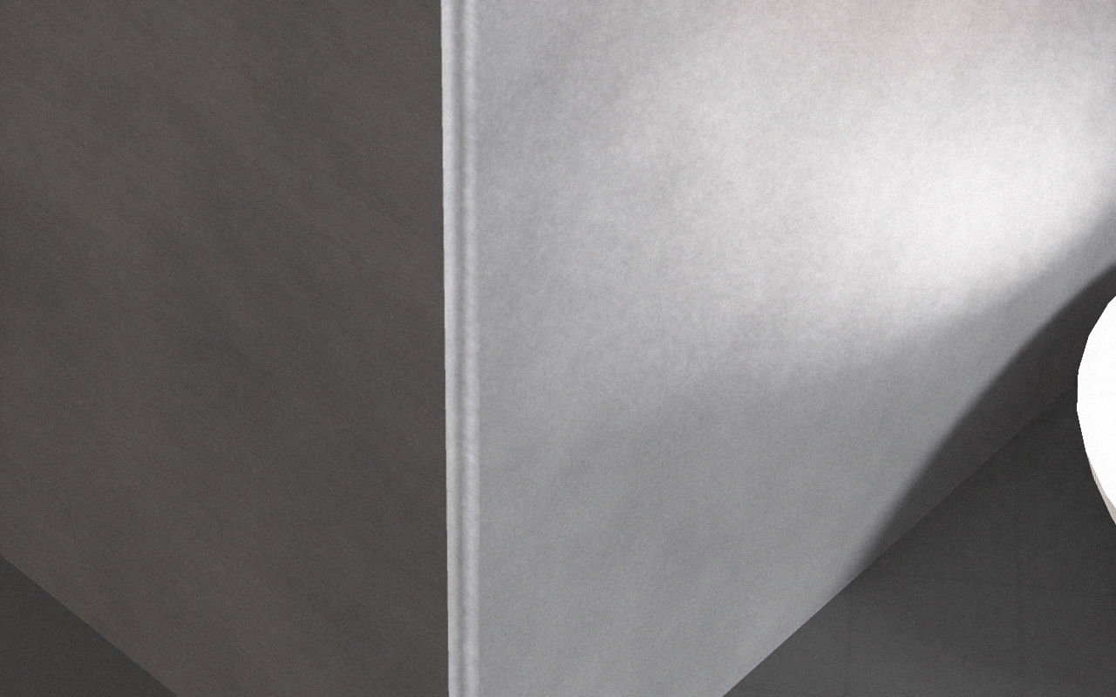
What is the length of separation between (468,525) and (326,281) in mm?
48

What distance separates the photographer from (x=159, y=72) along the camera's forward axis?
0.427m

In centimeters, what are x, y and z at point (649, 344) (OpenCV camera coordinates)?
(1.5, -0.1, 45.2)

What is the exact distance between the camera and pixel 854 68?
460mm

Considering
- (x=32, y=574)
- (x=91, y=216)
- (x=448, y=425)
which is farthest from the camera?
(x=32, y=574)

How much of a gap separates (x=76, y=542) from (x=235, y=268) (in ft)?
0.405

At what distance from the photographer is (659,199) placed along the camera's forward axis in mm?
431

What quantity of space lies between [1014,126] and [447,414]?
15.7 centimetres

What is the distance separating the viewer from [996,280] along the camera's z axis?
1.822 ft

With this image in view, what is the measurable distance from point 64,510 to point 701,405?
0.461 ft

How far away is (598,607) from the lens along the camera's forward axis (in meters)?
0.487

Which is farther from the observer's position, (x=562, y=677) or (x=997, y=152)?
(x=997, y=152)

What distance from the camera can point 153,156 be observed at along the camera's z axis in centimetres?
44.2

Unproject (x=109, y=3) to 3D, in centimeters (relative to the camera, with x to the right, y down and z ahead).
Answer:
(-7.1, -5.5, 42.7)

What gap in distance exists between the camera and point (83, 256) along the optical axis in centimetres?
47.8

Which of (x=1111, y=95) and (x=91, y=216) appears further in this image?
(x=1111, y=95)

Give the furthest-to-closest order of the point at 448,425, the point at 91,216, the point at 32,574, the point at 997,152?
the point at 32,574, the point at 997,152, the point at 91,216, the point at 448,425

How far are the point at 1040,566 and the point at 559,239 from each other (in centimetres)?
20.7

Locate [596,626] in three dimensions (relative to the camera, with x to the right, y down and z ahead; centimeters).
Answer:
(0.7, 5.1, 49.1)

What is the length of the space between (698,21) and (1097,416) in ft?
0.624

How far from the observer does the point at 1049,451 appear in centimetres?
60.6

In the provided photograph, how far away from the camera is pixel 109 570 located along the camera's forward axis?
0.541m

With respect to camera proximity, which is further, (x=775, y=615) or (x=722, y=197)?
(x=775, y=615)
